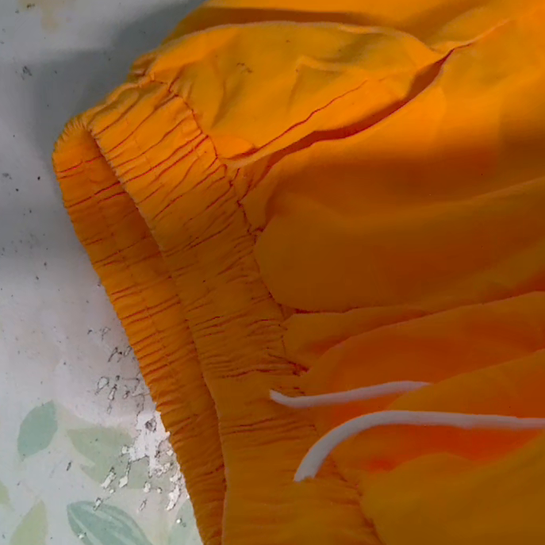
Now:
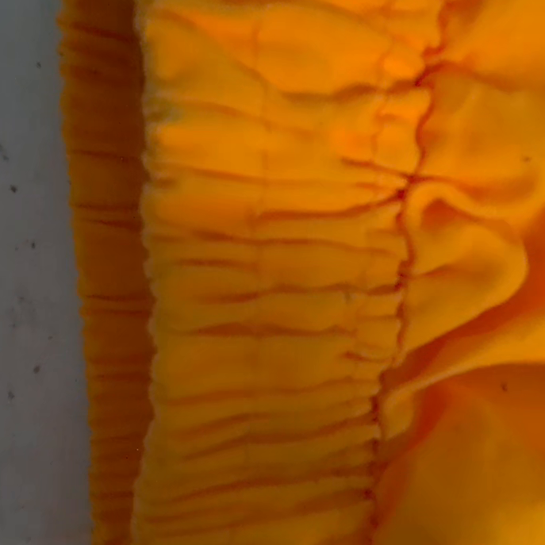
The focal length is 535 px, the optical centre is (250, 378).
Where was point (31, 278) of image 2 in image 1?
[30, 219]
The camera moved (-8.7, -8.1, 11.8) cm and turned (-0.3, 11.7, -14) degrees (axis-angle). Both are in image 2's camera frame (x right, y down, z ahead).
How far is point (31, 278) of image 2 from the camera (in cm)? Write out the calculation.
Same point in image 1: (30, 219)
Lens distortion: small, but non-square pixels can throw off triangulation
Depth by eye ≈ 10.5 cm
